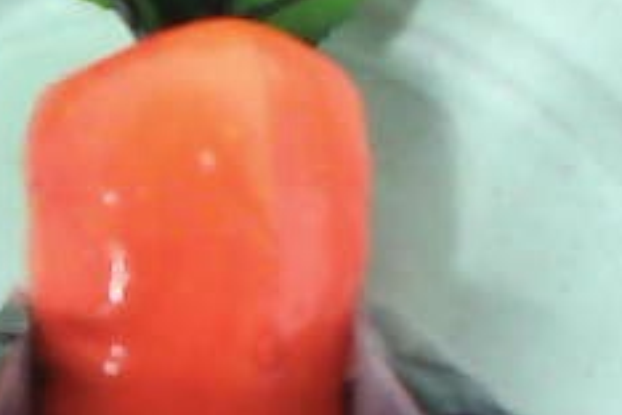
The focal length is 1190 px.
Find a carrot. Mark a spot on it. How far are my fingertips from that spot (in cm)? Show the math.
Where the fingertips would meet: at (192, 328), depth ≈ 13.4 cm
Carrot: at (200, 160), depth ≈ 12.0 cm
Ahead = object depth − fingertip depth = 12.0 − 13.4 = -1.4 cm
Right of the fingertips ≈ 0.1 cm
Down from the fingertips ≈ -1.9 cm
Distance = √(ahead² + right² + down²) = √((-1.4)² + 0.1² + (-1.9)²) = 2.4 cm
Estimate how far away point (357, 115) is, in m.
0.13
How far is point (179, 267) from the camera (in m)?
0.12
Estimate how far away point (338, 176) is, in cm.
12.6
